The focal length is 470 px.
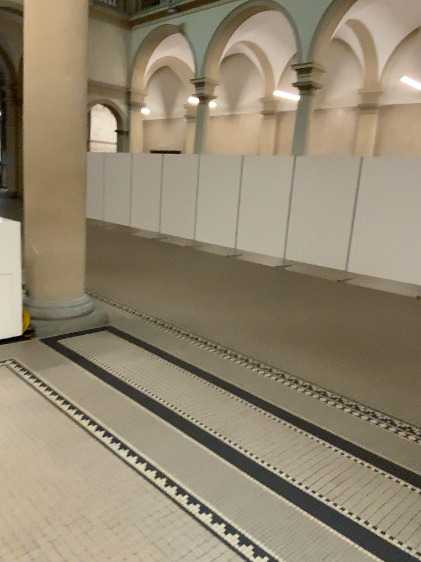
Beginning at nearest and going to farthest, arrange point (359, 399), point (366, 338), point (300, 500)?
point (300, 500) < point (359, 399) < point (366, 338)

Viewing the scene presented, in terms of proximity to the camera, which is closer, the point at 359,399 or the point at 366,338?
the point at 359,399

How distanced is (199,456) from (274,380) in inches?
48.2

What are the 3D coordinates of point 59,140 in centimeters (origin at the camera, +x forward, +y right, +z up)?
(398, -129, 118)

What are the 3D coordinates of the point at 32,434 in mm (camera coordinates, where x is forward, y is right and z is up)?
(2609, -992, -863)

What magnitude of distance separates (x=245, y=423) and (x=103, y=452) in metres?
0.88

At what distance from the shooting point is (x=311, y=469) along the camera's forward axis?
2.46 meters

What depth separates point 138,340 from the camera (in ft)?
13.8

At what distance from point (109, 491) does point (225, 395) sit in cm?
123

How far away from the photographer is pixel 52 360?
3.61m

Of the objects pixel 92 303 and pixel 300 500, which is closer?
pixel 300 500

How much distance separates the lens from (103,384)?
3264 millimetres

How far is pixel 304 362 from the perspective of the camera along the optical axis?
13.0ft

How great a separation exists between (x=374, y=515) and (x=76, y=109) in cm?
363

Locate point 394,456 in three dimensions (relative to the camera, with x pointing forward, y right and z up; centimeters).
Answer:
(261, 102, -99)

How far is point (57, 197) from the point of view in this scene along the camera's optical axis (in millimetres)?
4082

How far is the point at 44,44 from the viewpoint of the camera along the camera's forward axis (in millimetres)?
3812

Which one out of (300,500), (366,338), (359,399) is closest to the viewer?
(300,500)

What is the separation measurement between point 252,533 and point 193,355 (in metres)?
2.05

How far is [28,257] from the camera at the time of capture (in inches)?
163

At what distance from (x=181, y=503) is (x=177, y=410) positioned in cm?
86

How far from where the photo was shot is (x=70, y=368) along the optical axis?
3.47 metres
